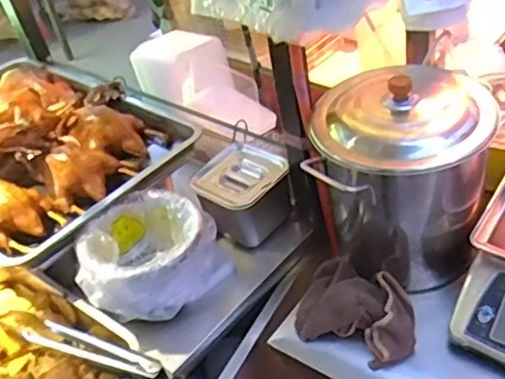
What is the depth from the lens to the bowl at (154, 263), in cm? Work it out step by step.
Edge pixels: (88, 300), (209, 215)
Real span across the view ≈ 23.4 cm
Apparent span = √((209 − 88)² + (300 − 215)²) = 148 px
Focal length ≈ 600 px
Depth = focal length × real span / apparent span = 600 × 23.4 / 148 = 94.9 cm
